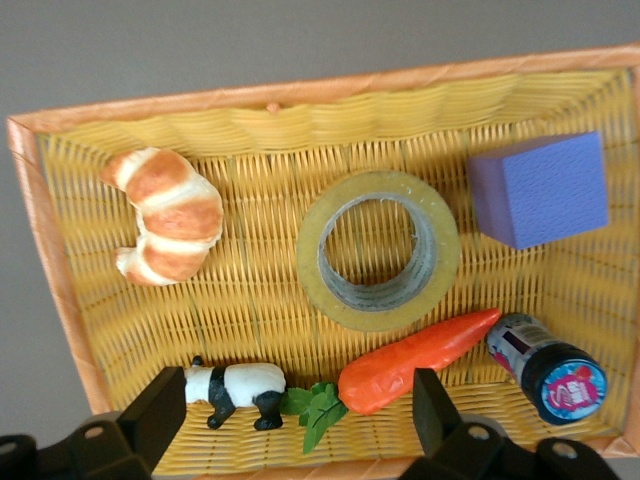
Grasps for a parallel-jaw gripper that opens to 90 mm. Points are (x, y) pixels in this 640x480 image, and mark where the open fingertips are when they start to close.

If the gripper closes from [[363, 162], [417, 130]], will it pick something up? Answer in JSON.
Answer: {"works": false, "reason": "finger_hits_object"}

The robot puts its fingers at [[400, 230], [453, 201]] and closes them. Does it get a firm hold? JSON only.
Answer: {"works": true}

